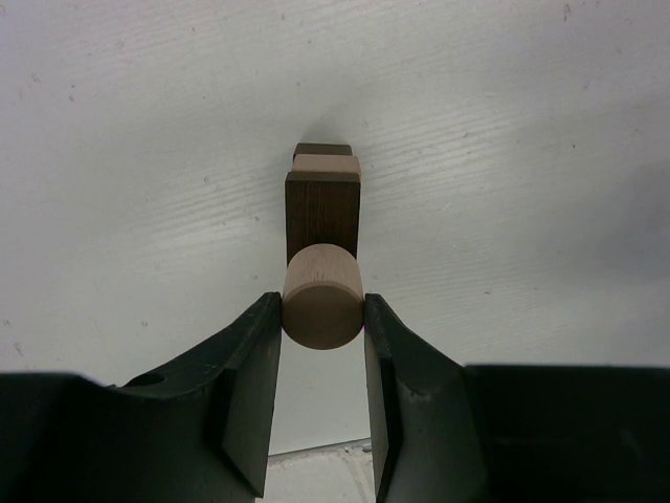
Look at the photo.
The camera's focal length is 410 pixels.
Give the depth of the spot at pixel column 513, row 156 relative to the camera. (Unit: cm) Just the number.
23.5
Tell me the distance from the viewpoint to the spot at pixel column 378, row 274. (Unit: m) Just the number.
0.265
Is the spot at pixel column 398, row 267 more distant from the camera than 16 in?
no
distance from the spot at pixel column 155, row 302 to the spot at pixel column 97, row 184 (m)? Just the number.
0.082
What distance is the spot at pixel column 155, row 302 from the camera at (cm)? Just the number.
26.9
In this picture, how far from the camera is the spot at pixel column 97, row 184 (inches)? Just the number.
9.2
